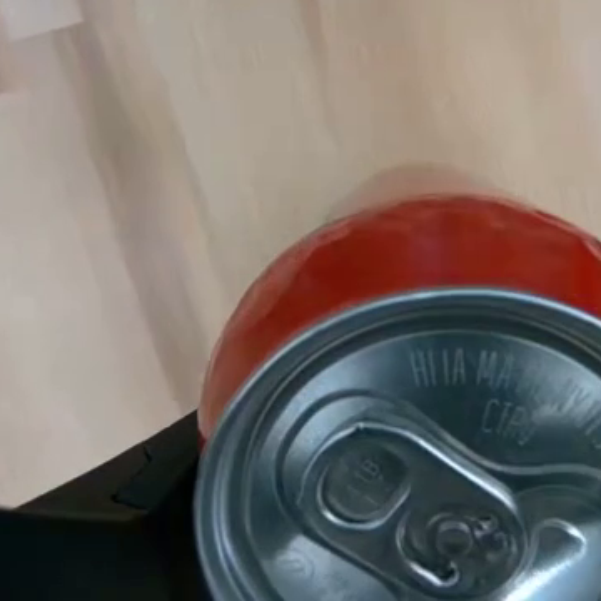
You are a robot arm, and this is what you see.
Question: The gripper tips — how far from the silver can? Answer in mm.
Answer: 42 mm

